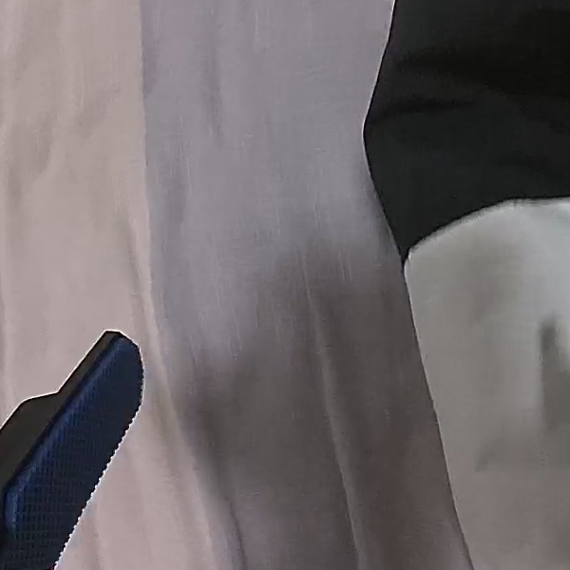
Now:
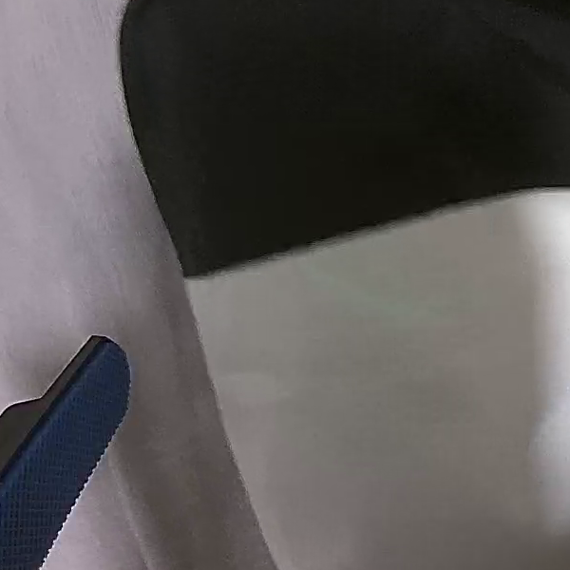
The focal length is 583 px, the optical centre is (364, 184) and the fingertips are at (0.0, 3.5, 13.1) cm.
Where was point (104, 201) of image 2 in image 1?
[347, 225]
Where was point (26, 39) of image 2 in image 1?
[284, 105]
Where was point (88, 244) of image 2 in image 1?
[332, 252]
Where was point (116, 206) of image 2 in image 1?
[355, 229]
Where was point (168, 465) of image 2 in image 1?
[370, 406]
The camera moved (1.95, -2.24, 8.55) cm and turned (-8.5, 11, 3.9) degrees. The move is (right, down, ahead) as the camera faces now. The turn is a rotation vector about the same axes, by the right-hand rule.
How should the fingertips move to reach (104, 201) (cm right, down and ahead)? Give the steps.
Match in image 1: (347, 225)
Lens distortion: too large to triangulate
Estimated depth ≈ 15.7 cm
Right of the camera ≈ -7.5 cm
Down from the camera ≈ 0.5 cm
From the fingertips = (right, down, depth) - fingertips = (-7.5, 0.5, 15.7) - (0.0, 3.5, 13.1) = (-7.5, -3.0, 2.6) cm
Between the fingers? no
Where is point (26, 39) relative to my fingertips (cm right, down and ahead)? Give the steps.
Match in image 1: (284, 105)
Lens distortion: too large to triangulate
Estimated depth ≈ 16.0 cm
Right of the camera ≈ -10.9 cm
Down from the camera ≈ -4.7 cm
From the fingertips = (right, down, depth) - fingertips = (-10.9, -4.7, 16.0) - (0.0, 3.5, 13.1) = (-10.9, -8.2, 2.9) cm
Between the fingers? no
